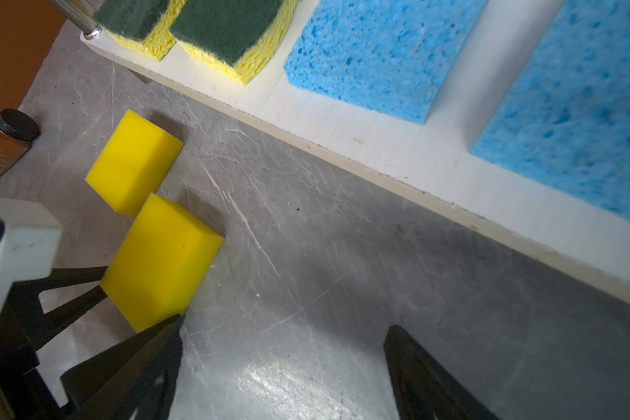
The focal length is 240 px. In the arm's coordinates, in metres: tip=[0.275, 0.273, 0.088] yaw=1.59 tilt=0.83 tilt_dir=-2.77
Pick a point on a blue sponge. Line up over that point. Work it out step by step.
Blue sponge: pixel (374, 54)
Spot straight below the gripper: (322, 314)
Error right in the image ≈ 0.047 m
Error up in the image ≈ 0.113 m
Image right, in the arm's axes = (cos(yaw), sin(yaw)) = (cos(1.59), sin(1.59)) = (-0.019, 1.000)
Image up, in the arm's axes = (-sin(yaw), cos(yaw)) = (-1.000, -0.019)
Move = error right × image right + error up × image up = 0.047 × (-0.019, 1.000) + 0.113 × (-1.000, -0.019) = (-0.114, 0.045) m
Goal = tip + move = (0.275, 0.273) + (-0.114, 0.045) = (0.161, 0.318) m
Length of the move = √((-0.114)² + 0.045²) = 0.123 m
Lined up before the move (within 0.02 m)? 0.123 ≥ 0.02, so no
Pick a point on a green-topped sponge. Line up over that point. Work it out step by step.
Green-topped sponge: pixel (136, 21)
Spot straight below the gripper: (322, 314)
Error right in the image ≈ -0.105 m
Error up in the image ≈ 0.188 m
Image right, in the arm's axes = (cos(yaw), sin(yaw)) = (cos(1.59), sin(1.59)) = (-0.019, 1.000)
Image up, in the arm's axes = (-sin(yaw), cos(yaw)) = (-1.000, -0.019)
Move = error right × image right + error up × image up = -0.105 × (-0.019, 1.000) + 0.188 × (-1.000, -0.019) = (-0.186, -0.109) m
Goal = tip + move = (0.275, 0.273) + (-0.186, -0.109) = (0.089, 0.164) m
Length of the move = √((-0.186)² + (-0.109)²) = 0.216 m
Lined up before the move (within 0.02 m)? 0.216 ≥ 0.02, so no
